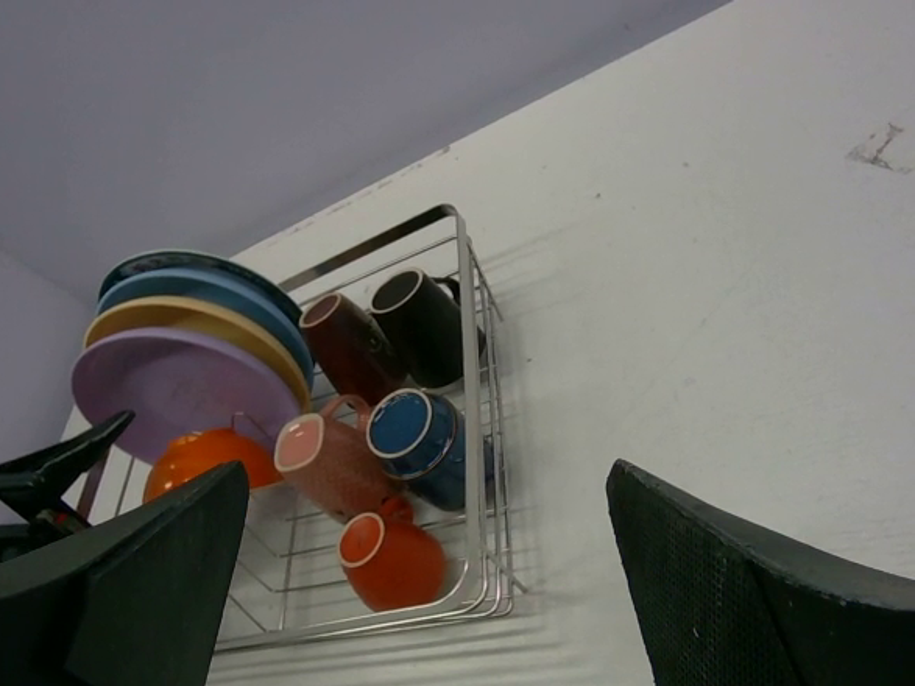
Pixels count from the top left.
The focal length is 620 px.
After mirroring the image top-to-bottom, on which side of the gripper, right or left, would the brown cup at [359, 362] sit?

left

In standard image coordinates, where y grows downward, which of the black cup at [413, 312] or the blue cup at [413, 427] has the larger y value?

the blue cup

